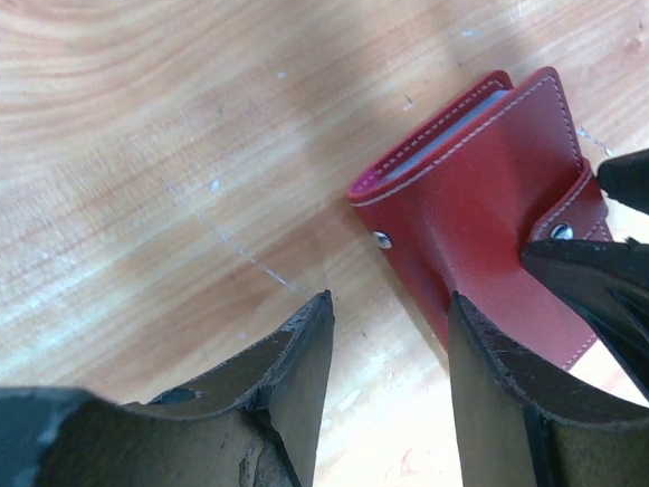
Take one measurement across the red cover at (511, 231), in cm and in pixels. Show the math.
Actual size ~ 7.5 cm
Edges: (413, 296), (595, 177)
Apparent size = sqrt((595 - 413)**2 + (296 - 177)**2) = 217 px
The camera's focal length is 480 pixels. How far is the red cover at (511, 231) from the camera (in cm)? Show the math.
Distance = focal length * actual size / apparent size = 480 * 7.5 / 217 = 16.6 cm
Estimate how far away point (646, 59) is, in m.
0.199
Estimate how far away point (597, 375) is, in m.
0.223
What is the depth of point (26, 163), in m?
0.111
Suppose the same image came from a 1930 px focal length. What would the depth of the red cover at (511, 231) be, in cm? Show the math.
Distance = focal length * actual size / apparent size = 1930 * 7.5 / 217 = 66.7 cm
